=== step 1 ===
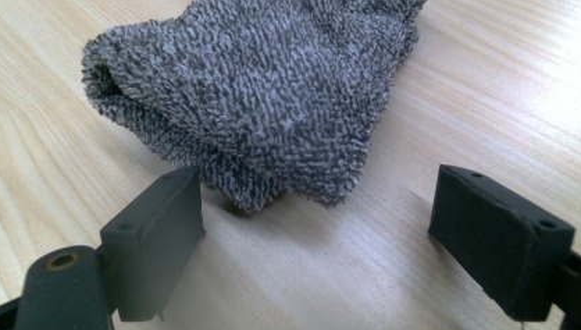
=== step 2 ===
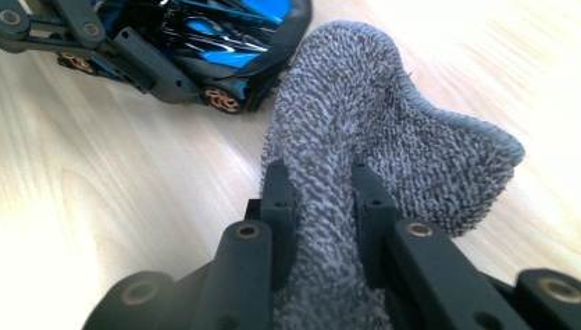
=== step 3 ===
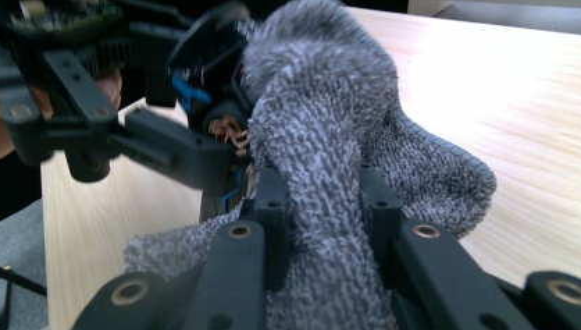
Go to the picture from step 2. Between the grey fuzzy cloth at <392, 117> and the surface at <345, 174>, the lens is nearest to the surface at <345, 174>.
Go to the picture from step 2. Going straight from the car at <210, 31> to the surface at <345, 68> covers 80 mm.
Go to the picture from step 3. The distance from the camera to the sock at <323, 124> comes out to 85 mm.
